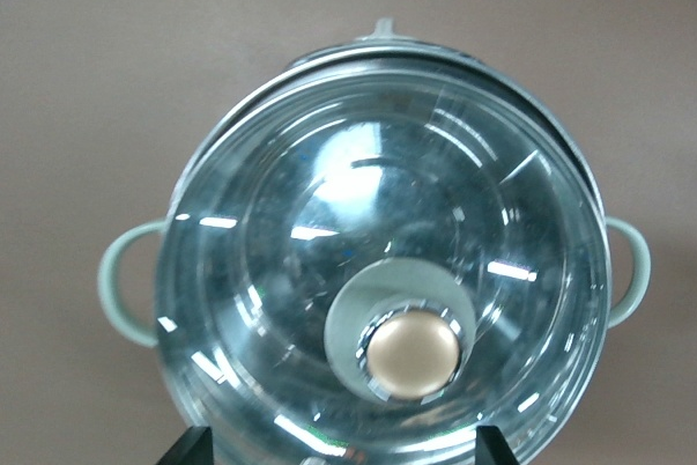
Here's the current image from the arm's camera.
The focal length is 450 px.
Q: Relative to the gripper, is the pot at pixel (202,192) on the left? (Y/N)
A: Y
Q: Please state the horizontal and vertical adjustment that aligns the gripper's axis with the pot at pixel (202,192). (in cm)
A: To center the pot at pixel (202,192) on the tool axis, the gripper moves 7.5 centimeters to the left and 9.4 centimeters up.
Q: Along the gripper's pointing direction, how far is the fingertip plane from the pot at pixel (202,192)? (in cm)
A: The remaining forward travel before the fingers are even with the pot at pixel (202,192) is 6.7 centimeters.
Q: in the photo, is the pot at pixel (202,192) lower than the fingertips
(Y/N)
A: N.
